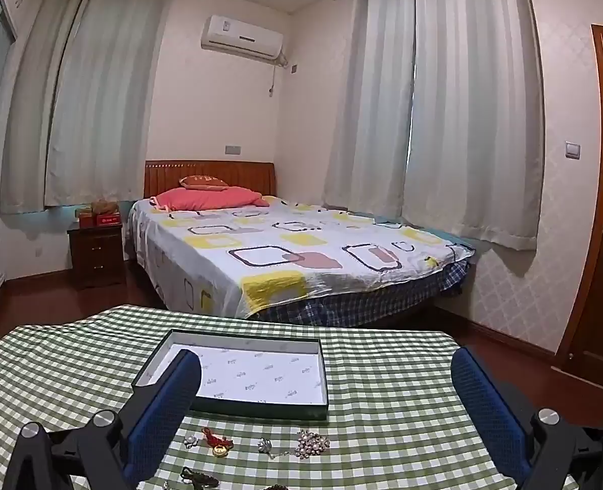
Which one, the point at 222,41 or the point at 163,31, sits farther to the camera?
the point at 222,41

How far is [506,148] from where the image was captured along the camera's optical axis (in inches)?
54.68

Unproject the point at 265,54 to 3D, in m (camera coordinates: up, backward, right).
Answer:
(2.004, -2.824, -0.417)

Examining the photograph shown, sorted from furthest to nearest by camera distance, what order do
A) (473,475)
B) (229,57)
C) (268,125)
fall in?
(268,125) → (229,57) → (473,475)

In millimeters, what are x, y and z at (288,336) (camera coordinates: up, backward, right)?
(-223, -743, -34)

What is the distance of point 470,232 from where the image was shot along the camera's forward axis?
1.61m

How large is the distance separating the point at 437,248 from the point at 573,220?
0.82 meters

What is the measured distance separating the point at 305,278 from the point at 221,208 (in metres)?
1.60

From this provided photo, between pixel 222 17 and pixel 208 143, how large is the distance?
1.32m

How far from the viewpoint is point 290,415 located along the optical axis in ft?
1.42

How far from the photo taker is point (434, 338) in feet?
2.42

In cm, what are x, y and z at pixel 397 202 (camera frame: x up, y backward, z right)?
(30.2, -206.4, 65.4)

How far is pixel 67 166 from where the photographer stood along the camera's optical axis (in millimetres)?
1922

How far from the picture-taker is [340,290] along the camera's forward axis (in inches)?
41.25

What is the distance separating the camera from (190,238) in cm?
128.5

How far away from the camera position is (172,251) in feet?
4.40

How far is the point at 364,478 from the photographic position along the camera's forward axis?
1.052ft

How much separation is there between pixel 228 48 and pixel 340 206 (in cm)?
200.1

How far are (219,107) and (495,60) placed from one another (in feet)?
7.98

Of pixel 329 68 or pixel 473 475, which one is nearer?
pixel 473 475

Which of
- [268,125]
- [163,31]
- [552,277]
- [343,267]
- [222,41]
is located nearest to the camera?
[343,267]

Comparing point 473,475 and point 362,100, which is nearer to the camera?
point 473,475

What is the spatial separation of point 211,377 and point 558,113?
77.50 inches
